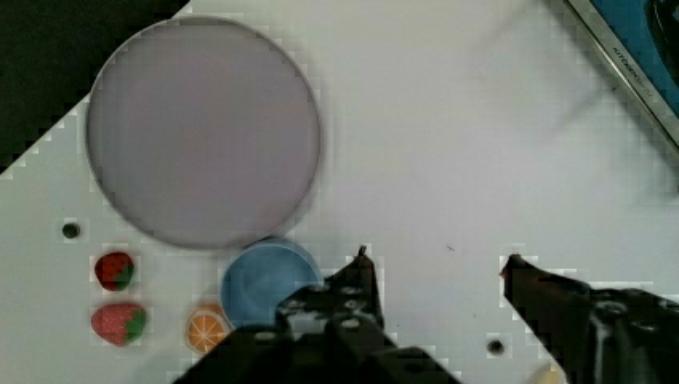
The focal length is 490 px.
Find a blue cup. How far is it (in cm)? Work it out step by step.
Location: (274, 268)
Edge pixels: (226, 314), (302, 250)
Span in pixels = sqrt((302 - 226)^2 + (314 - 250)^2) = 99 px
True span ≈ 10.2 cm
Distance from the camera = focal length * true span / span in pixels = 490 * 10.2 / 99 = 50.5 cm
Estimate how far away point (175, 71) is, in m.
0.523
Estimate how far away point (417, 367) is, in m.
0.085
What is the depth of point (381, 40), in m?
0.539
